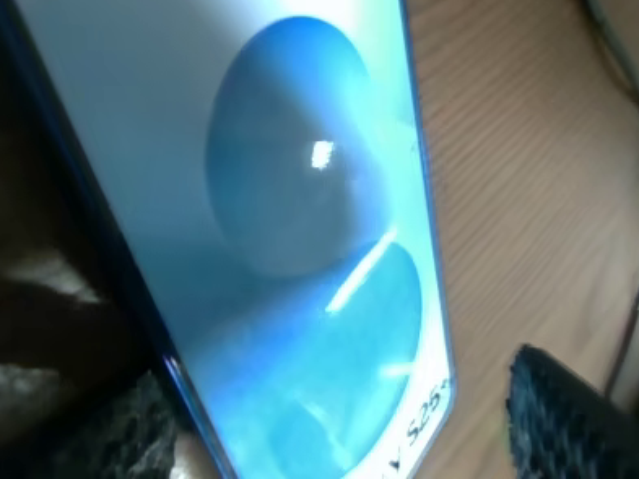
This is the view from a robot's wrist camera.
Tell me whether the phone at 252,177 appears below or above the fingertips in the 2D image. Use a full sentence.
In the 2D image, the phone at 252,177 is above the fingertips.

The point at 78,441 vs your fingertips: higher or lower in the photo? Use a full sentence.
In the photo, the point at 78,441 appears lower than the fingertips.

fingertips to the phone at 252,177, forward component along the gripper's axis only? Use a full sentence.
To be level with the phone at 252,177, the gripper must still advance 11 millimeters.

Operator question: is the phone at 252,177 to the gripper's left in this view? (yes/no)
Yes

